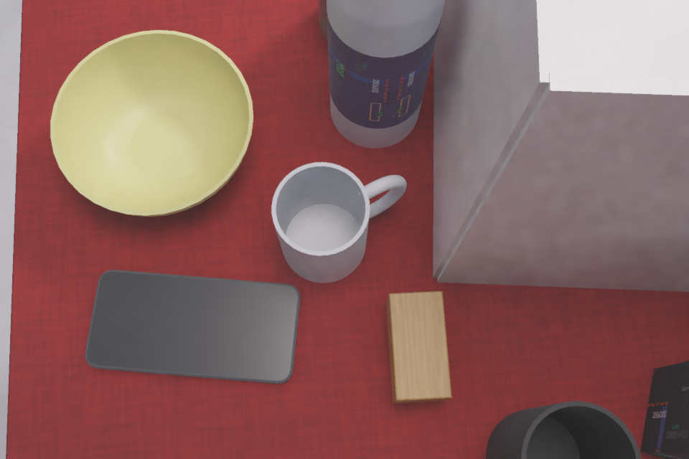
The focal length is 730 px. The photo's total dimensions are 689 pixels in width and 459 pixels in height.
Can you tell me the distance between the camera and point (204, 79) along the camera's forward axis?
605mm

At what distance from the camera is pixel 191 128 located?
0.613 metres

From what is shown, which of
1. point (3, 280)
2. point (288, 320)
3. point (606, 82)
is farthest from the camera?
point (3, 280)

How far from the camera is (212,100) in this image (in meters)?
0.609

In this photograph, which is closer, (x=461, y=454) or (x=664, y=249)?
(x=664, y=249)

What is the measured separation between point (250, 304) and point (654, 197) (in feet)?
1.022

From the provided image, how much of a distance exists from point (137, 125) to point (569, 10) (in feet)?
1.397

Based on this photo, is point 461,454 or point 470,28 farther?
point 461,454

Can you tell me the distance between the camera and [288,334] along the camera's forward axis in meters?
0.560

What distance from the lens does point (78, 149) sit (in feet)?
1.900

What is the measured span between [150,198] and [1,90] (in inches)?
36.92

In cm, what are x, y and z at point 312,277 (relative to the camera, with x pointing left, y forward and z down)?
(2.5, 56.6, 3.8)

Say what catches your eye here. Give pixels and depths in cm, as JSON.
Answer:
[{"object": "bowl", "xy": [152, 123], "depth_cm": 61.4}, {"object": "phone", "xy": [194, 326], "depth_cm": 56.1}]

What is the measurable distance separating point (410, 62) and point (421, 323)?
187 millimetres

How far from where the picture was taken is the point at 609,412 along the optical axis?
443mm

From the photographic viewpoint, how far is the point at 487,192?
0.380m

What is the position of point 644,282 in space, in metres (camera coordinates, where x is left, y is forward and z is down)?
(-0.227, 0.552, 0.040)

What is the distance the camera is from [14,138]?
1328mm
